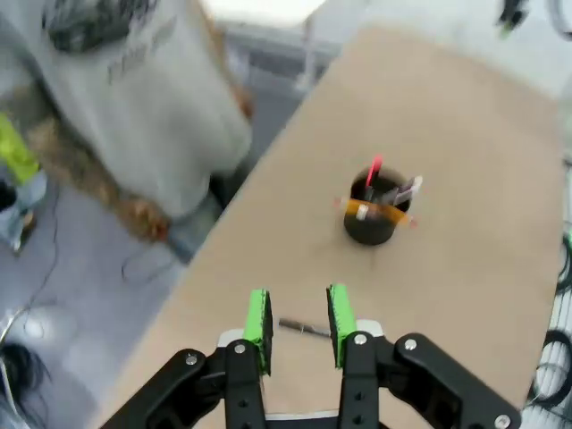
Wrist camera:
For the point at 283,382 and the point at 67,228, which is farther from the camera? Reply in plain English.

The point at 67,228 sits farther back.

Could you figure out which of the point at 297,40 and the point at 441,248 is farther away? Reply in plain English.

The point at 297,40, by depth.

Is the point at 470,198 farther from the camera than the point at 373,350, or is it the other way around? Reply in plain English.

That's the point at 470,198.

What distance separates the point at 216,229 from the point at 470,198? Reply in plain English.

Approximately 44.2 cm.

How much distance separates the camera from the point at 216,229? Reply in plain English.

The depth is 51.2 cm.

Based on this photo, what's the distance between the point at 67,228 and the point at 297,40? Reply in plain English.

Estimated: 192.4 cm.

